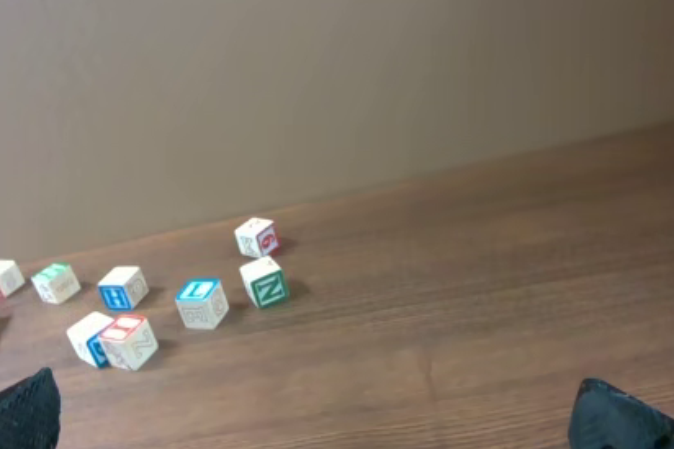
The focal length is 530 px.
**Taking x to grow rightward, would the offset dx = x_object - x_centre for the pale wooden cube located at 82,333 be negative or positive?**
negative

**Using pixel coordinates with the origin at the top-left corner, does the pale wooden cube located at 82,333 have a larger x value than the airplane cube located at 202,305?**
no

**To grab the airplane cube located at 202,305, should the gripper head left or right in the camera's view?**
left

